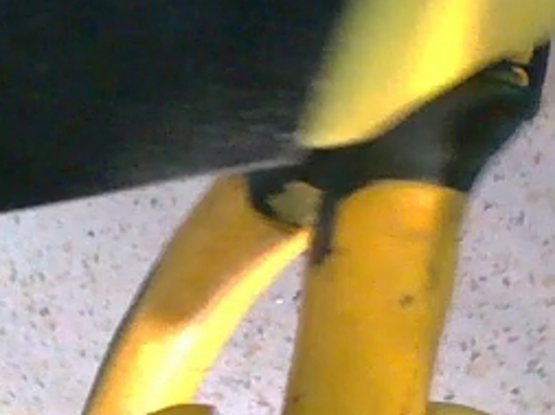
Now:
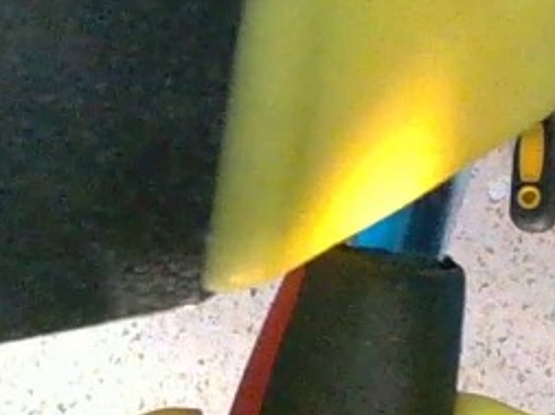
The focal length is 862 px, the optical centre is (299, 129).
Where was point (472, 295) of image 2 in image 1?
hidden
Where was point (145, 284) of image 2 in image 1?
moved
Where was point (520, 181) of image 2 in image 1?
[506, 61]
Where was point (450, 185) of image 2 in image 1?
moved
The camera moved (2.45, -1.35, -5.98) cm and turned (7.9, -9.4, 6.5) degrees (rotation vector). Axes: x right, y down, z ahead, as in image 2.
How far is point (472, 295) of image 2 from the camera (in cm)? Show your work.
In image 1: hidden, so can't triangulate
Depth by eye ≈ 32.3 cm
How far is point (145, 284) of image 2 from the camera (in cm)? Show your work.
In image 1: it moved, so can't triangulate
Depth by eye ≈ 5.7 cm
